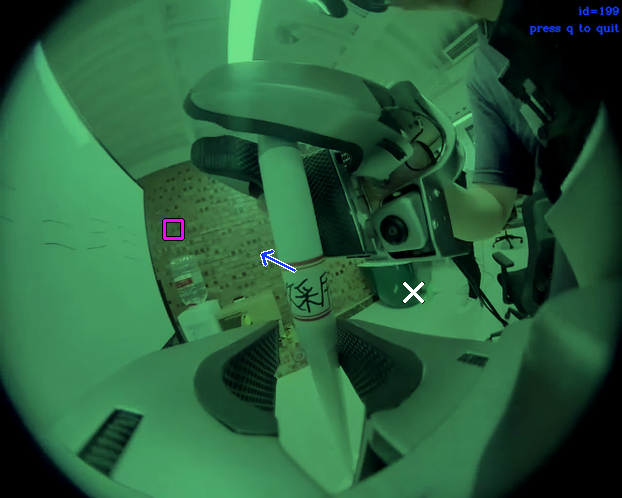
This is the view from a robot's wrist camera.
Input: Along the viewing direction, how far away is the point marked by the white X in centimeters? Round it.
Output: 145 centimetres
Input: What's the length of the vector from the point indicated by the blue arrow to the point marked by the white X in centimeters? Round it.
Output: 181 centimetres
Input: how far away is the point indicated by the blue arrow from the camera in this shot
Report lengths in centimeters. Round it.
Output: 156 centimetres
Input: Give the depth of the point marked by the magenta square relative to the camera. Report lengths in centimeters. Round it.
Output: 126 centimetres
